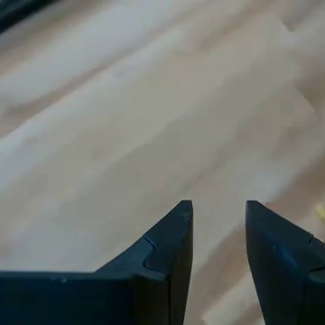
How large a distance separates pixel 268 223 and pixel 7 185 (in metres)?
0.290

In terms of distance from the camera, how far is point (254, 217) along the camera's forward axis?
0.088 meters

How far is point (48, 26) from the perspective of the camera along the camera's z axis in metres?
0.335

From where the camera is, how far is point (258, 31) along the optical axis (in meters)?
0.342

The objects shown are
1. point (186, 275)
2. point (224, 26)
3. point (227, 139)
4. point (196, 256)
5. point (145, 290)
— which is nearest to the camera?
point (145, 290)

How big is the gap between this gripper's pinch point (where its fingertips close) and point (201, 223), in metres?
0.201

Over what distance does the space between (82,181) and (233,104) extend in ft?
0.600

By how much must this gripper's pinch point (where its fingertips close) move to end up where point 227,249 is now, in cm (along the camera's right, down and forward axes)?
(4.6, 7.1, 19.1)

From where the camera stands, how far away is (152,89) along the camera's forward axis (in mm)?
327

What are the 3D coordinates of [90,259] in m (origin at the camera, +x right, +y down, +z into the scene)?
(-0.070, 0.096, 0.296)

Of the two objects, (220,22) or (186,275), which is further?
(220,22)

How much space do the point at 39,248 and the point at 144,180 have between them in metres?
0.120

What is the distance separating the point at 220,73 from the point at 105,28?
0.138m

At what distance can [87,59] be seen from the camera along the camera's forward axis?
1.082 ft

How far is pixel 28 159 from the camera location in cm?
31.1

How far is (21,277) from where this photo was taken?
0.035 metres

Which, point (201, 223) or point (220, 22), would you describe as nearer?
point (201, 223)

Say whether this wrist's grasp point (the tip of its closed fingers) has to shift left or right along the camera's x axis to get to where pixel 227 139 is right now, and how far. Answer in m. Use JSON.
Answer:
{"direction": "right", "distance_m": 0.051}

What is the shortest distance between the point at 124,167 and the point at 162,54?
135 millimetres

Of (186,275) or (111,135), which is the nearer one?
(186,275)

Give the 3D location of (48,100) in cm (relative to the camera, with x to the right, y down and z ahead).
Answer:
(-11.8, -6.5, 32.1)

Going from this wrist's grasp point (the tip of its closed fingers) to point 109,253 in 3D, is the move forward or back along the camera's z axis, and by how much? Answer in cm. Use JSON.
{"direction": "forward", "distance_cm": 18.9}

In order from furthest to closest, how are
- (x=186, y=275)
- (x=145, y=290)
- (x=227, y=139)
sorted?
(x=227, y=139) > (x=186, y=275) > (x=145, y=290)

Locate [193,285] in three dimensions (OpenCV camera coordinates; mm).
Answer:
(32, 124, 293)

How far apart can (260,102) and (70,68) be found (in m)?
0.214

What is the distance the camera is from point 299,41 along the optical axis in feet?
1.120

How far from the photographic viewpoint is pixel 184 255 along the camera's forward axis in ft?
0.243
